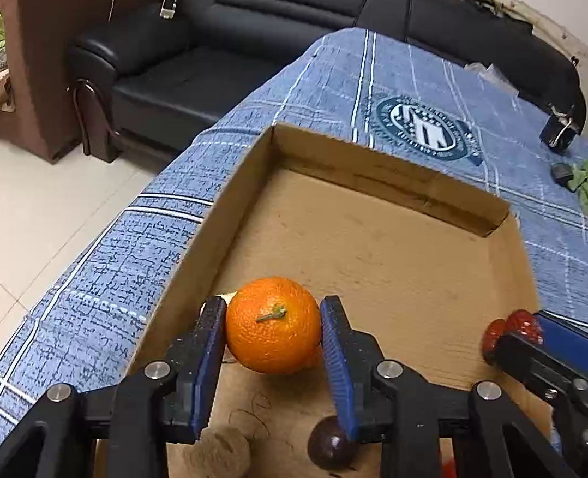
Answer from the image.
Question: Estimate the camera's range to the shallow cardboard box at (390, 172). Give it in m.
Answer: 0.235 meters

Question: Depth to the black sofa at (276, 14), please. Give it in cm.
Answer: 111.4 centimeters

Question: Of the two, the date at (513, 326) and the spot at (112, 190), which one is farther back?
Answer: The spot at (112, 190)

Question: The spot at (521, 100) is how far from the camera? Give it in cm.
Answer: 53.5 centimeters

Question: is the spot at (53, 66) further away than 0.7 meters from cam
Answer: Yes

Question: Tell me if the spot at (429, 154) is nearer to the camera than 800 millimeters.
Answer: Yes

